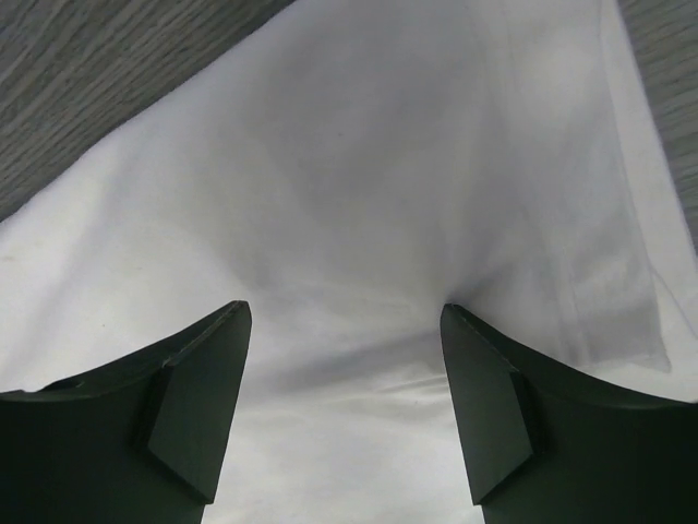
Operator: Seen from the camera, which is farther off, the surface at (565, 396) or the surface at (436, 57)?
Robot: the surface at (436, 57)
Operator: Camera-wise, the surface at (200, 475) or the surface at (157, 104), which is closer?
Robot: the surface at (200, 475)
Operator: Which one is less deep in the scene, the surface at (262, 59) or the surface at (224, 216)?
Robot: the surface at (262, 59)
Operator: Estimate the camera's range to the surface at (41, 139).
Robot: 15.1 cm
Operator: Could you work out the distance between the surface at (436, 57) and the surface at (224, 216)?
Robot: 8.7 cm
